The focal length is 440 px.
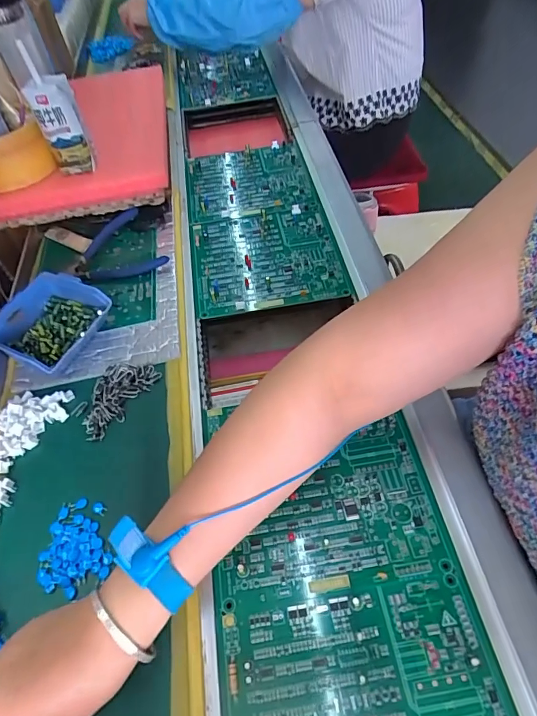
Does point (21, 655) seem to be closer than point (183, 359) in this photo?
Yes

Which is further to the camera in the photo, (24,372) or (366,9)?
(366,9)

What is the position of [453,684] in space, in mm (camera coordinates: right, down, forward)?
(125, 221, 296)

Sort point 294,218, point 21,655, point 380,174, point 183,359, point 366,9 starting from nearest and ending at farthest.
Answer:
point 21,655
point 183,359
point 294,218
point 366,9
point 380,174

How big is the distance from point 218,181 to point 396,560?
575 millimetres

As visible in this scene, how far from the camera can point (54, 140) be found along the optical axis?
543 mm

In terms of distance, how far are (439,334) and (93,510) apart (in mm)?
312

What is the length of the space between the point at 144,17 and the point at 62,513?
3.106 ft

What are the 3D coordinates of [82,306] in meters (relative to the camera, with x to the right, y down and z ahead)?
(-0.208, -0.057, 0.489)

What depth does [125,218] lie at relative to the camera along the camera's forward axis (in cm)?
59.2

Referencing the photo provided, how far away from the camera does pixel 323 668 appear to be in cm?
30.6

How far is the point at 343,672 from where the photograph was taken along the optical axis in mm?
304

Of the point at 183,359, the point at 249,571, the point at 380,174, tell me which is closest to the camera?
the point at 249,571

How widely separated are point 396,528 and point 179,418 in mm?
216

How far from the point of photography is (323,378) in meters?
0.31

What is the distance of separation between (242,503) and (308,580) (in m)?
0.10

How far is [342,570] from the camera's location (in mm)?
342

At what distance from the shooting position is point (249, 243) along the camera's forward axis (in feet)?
1.92

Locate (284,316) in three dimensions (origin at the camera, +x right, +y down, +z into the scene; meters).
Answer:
(0.023, -0.059, 0.629)

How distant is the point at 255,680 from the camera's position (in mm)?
303

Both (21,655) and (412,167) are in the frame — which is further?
(412,167)

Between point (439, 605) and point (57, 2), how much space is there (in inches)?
57.76

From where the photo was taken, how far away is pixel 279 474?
0.31 meters
